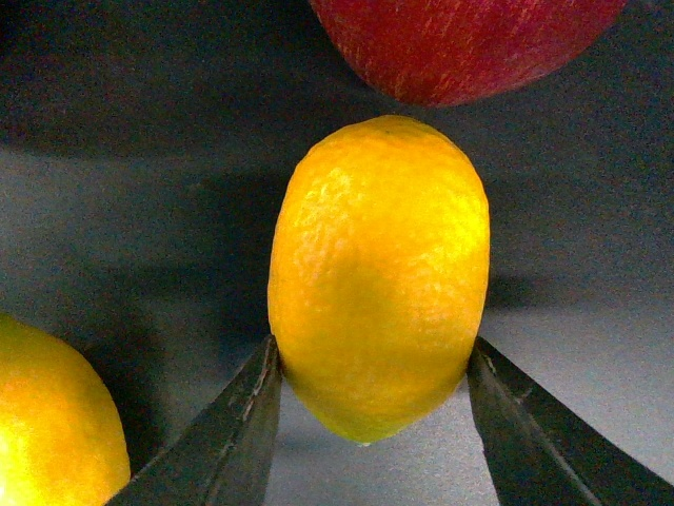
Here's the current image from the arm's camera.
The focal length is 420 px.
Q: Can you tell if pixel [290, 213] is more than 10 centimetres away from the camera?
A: no
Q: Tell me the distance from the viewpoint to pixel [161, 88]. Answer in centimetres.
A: 11.8 centimetres
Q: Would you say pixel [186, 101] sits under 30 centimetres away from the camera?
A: yes
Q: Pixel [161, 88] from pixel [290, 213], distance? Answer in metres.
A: 0.065 metres
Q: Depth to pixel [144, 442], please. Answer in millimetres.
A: 125 millimetres
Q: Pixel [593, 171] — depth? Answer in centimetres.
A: 11.5 centimetres
